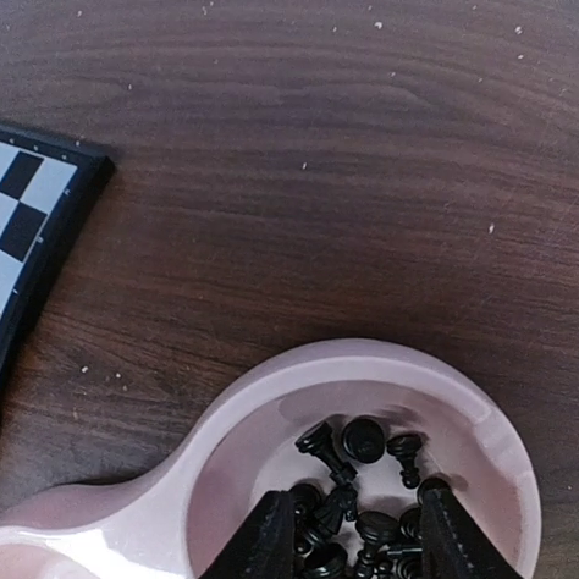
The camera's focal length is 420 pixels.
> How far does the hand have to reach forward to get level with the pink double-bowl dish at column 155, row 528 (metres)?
0.013m
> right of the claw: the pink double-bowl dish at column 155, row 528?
Nope
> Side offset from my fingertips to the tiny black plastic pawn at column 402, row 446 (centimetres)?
Right by 2.0cm
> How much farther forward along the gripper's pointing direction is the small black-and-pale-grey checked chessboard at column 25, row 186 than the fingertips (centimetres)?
14.2cm
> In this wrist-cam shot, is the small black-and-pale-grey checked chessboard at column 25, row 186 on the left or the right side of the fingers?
Left
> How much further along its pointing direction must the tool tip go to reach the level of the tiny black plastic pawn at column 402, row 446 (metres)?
0.064m
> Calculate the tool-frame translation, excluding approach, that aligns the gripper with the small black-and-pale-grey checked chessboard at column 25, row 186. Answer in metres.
Left by 0.204m, up by 0.067m
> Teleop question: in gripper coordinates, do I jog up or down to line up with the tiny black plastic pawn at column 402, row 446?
Down
